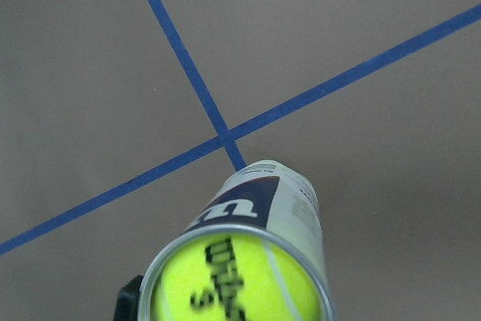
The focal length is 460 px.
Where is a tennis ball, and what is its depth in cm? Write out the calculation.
Location: (237, 311)
Edge pixels: (152, 308), (320, 308)
Size in pixels = 320 - 152 = 168 px
Real size: about 6.3 cm
Depth = focal length * real size / size in pixels = 460 * 6.3 / 168 = 17.2 cm
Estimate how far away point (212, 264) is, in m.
0.170
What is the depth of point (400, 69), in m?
0.340
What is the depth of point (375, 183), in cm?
35.2
